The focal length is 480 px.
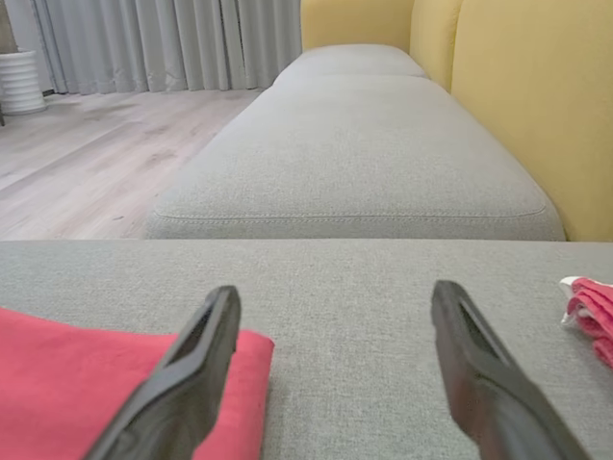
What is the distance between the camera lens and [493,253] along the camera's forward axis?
38.8 centimetres

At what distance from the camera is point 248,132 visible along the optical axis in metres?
0.859

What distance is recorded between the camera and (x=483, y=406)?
0.075 m

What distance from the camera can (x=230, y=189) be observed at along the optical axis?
630mm

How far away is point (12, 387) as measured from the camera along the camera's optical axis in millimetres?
206

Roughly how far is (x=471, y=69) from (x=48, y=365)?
1.252 m

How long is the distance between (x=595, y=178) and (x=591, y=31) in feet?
0.615

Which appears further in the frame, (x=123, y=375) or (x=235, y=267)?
(x=235, y=267)

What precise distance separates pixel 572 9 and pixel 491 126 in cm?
37.4

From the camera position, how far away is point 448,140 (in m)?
0.767

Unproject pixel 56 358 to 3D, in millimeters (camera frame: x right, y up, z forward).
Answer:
(-116, -59, 220)

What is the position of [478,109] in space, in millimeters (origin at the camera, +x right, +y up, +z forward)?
(408, 286, 1124)

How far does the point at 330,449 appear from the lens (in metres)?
0.206

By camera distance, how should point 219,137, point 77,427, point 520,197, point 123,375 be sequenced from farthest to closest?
point 219,137 → point 520,197 → point 123,375 → point 77,427

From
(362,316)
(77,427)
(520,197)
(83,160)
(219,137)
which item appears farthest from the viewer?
(83,160)

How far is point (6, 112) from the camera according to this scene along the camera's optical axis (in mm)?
3020

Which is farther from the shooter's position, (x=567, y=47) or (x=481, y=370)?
(x=567, y=47)

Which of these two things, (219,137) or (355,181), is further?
(219,137)

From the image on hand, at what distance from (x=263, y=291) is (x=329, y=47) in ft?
7.900

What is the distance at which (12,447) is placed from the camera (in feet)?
0.606

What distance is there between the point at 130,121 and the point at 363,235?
250.3cm

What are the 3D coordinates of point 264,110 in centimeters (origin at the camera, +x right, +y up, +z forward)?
(-9.1, 25.8, 105.1)

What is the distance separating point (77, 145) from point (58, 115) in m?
0.863
